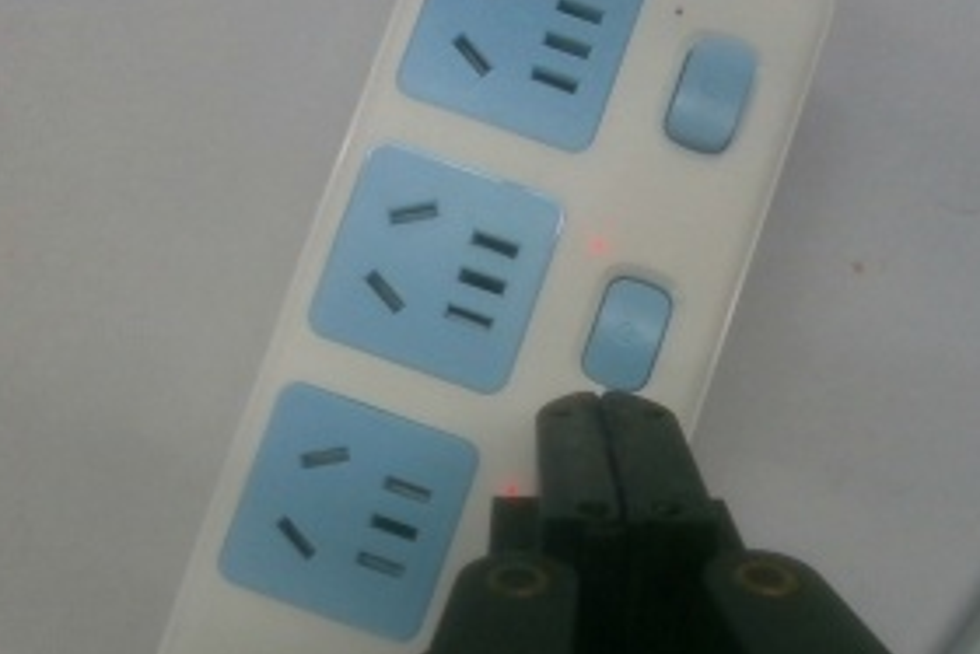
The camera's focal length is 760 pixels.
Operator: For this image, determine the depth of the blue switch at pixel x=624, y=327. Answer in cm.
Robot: 12.4
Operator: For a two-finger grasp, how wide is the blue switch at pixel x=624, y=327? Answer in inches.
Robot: 0.4
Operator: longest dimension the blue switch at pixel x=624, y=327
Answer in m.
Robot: 0.018
